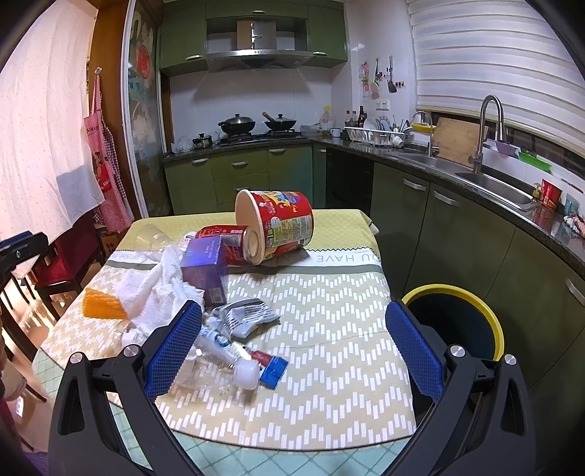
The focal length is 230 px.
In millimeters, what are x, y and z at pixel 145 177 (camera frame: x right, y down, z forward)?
(-903, -389, 1159)

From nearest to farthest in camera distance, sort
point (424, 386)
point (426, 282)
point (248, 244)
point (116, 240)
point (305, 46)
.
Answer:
point (424, 386)
point (248, 244)
point (426, 282)
point (116, 240)
point (305, 46)

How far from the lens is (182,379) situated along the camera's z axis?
7.79 inches

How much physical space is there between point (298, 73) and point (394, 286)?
2.21 metres

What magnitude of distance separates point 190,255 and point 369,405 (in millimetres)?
278

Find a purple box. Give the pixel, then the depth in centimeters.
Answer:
[205,269], 27.1 centimeters

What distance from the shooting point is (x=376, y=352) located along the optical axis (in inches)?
8.89

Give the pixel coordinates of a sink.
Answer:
(490,183)

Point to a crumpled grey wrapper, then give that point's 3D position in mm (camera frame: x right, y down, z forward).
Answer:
(249, 315), at (-51, 92, 264)

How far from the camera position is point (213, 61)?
1364 mm

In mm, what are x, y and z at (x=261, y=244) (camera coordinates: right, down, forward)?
(-43, 6, 339)

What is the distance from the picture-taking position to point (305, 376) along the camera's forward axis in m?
0.21

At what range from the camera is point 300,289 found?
1.088ft

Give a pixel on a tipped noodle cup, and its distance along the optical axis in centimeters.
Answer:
(278,225), 34.4 centimeters

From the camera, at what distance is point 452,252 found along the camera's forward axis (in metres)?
0.74

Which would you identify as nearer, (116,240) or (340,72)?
(116,240)

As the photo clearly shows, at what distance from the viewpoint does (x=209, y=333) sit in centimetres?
22.3

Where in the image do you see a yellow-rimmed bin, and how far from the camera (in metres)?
(457, 322), 0.383 metres

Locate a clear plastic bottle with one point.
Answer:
(223, 361)

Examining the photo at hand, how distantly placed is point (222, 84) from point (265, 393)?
2.38 metres

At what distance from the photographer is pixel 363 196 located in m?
1.31

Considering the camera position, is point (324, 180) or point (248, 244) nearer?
point (248, 244)

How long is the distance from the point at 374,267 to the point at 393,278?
36.53 inches
